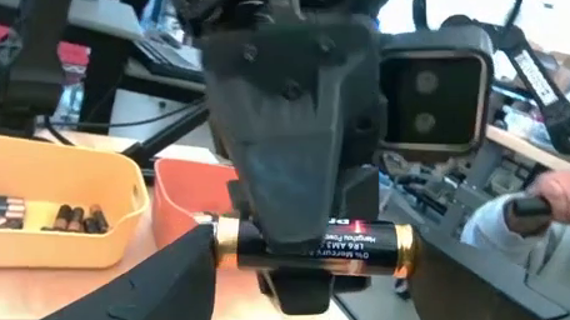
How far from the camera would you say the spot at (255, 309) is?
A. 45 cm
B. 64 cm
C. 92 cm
A.
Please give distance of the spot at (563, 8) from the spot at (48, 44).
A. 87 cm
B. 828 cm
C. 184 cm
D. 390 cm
D.
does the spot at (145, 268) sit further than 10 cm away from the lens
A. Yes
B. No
B.
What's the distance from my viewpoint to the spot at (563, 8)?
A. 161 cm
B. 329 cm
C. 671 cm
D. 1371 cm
B.
